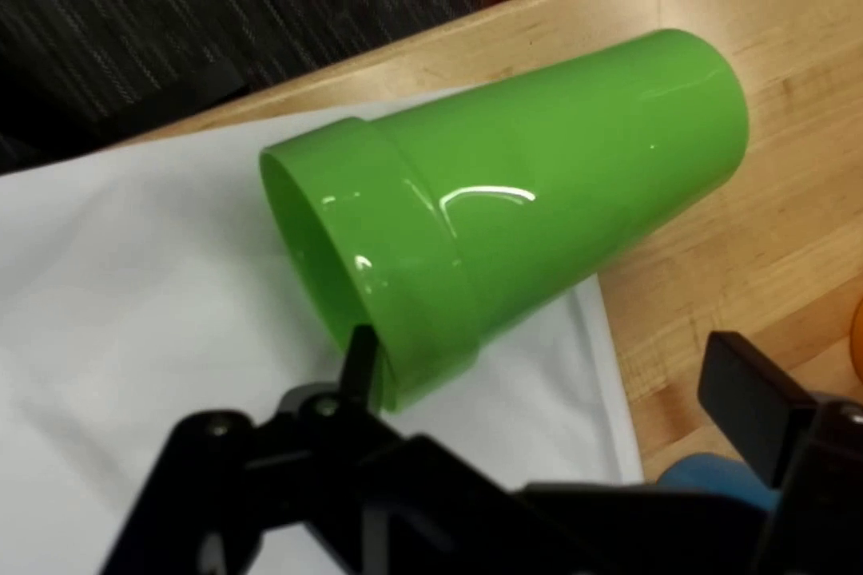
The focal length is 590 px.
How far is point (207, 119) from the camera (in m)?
0.215
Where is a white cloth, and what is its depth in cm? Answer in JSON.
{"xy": [120, 314], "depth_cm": 20.7}
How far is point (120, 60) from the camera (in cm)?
113.2
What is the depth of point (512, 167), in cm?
16.5
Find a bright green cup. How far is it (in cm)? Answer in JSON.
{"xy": [457, 204], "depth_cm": 15.7}
